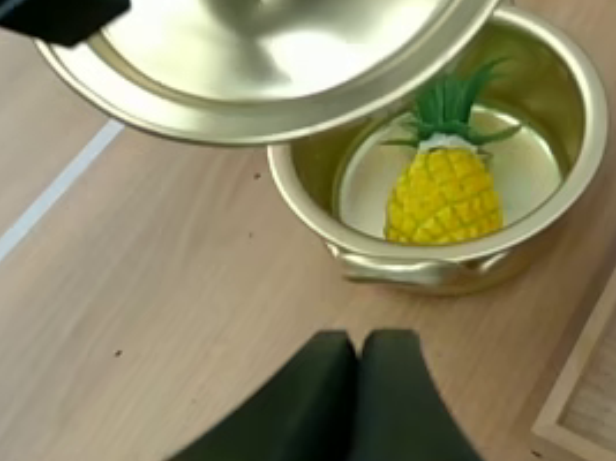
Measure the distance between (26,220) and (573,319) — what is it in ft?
1.028

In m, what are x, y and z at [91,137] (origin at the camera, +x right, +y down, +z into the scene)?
(-0.129, -0.058, 0.570)

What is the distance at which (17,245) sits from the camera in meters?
0.538

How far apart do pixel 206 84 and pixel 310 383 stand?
0.192m

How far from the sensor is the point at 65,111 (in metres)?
0.588

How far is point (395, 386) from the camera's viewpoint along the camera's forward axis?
10.3 centimetres

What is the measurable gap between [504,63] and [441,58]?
8.89 inches

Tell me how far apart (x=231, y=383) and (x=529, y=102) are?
0.697 ft

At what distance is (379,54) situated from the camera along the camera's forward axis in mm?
272

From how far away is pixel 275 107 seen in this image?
0.271 m

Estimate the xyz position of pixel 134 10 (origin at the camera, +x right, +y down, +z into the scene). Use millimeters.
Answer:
(-54, -70, 290)

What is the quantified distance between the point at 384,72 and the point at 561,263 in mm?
220

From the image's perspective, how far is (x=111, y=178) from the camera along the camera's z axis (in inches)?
21.60

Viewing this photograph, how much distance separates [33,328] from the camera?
1.656 ft

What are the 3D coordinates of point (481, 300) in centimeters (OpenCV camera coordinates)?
(8.7, 3.5, 44.7)

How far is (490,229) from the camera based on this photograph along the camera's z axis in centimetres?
41.6

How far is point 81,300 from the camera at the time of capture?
0.506 meters

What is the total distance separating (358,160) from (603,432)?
19.9cm
